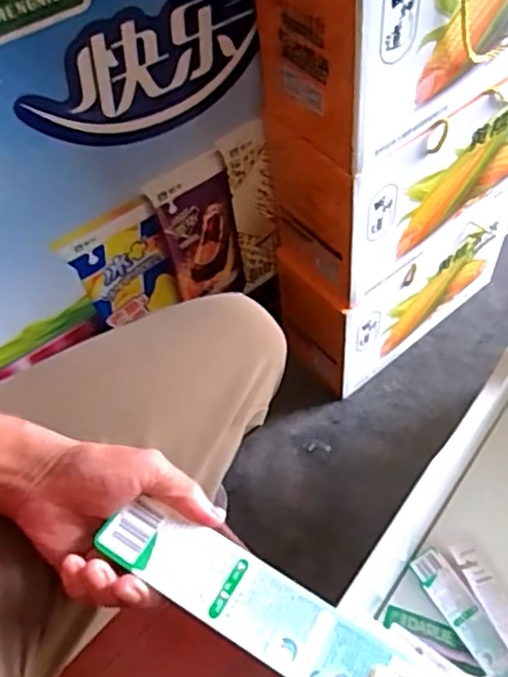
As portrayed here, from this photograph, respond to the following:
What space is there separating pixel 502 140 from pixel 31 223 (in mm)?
513

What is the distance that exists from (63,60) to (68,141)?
0.07m

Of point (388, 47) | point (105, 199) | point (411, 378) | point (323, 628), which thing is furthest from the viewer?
point (411, 378)

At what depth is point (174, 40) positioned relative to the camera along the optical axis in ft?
1.74

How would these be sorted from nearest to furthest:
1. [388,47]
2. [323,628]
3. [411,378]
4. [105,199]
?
[323,628]
[388,47]
[105,199]
[411,378]

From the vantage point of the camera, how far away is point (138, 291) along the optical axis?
714mm

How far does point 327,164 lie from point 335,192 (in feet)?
0.10

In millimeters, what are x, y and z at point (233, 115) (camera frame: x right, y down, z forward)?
(-20, -227, 628)

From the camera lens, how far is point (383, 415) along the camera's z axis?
903 millimetres

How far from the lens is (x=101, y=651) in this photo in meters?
0.45

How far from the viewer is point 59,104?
50.8cm

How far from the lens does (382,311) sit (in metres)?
0.80

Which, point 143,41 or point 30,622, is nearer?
point 30,622

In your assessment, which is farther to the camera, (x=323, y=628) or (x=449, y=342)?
(x=449, y=342)

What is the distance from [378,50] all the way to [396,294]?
0.38m

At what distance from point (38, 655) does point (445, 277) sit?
0.67 metres

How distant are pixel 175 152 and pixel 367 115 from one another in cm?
19.3

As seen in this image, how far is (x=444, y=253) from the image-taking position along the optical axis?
0.81m

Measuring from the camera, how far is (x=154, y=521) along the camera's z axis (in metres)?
0.39

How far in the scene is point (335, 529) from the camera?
822 millimetres

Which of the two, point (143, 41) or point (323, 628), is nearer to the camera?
point (323, 628)

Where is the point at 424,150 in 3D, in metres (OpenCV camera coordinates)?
(0.171, -0.189, 0.609)

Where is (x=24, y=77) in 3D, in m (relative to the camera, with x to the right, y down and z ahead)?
(-0.172, -0.196, 0.474)
